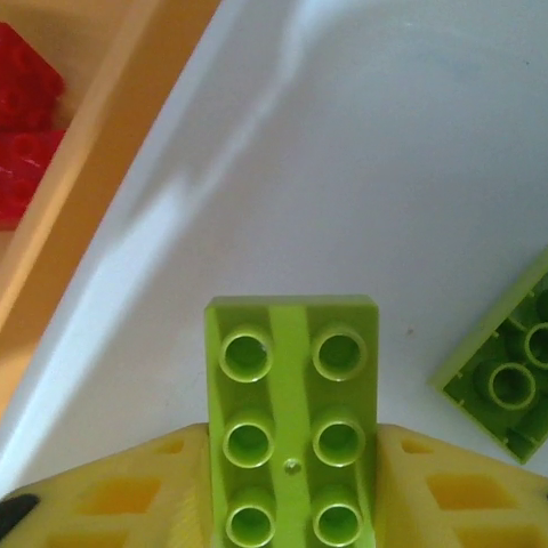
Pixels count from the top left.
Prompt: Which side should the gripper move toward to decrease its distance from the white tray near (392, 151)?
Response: Right.

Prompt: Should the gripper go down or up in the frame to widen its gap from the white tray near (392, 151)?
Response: Down.

